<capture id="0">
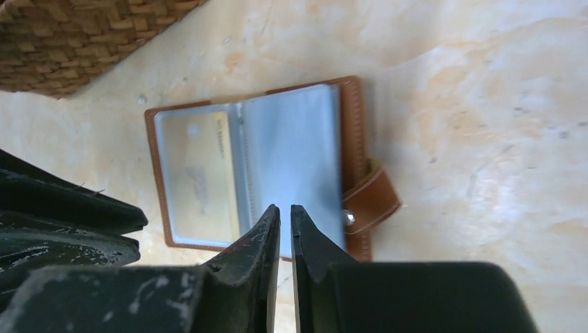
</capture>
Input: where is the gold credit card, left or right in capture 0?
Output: left
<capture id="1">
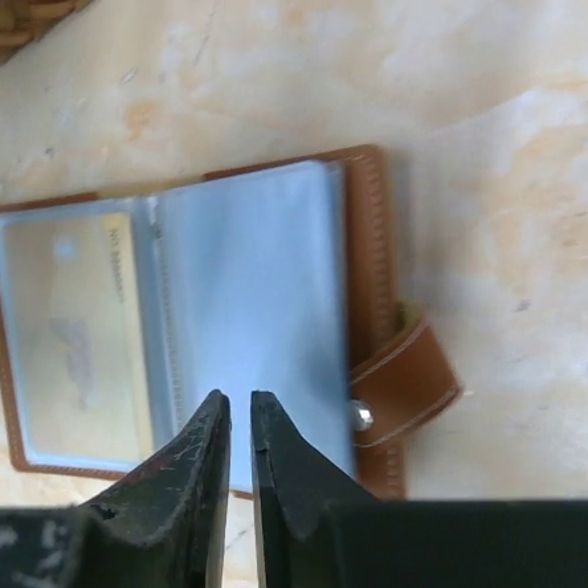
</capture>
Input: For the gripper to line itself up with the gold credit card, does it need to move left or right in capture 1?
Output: left
